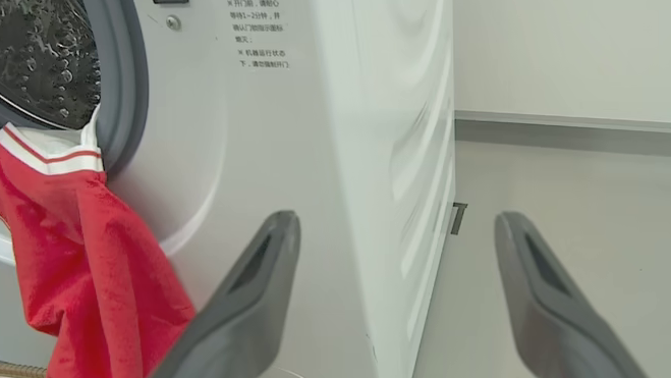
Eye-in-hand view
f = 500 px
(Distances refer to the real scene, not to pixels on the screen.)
Question: Tell me how far it is between point (153,255) and point (18,206). A rough figure will do.
Answer: 12 centimeters.

Question: How far away does point (45,74) sit from the point where this was shot? A rough figure will do.
Answer: 65 centimeters.

Question: depth of point (18,206)
A rough figure will do.
Answer: 41 centimeters.

Question: Hey, which is nearer the camera, point (415,310) or point (626,133)?
Answer: Point (415,310).

Question: What's the depth to point (443,87)? A rough figure will do.
Answer: 63 centimeters.

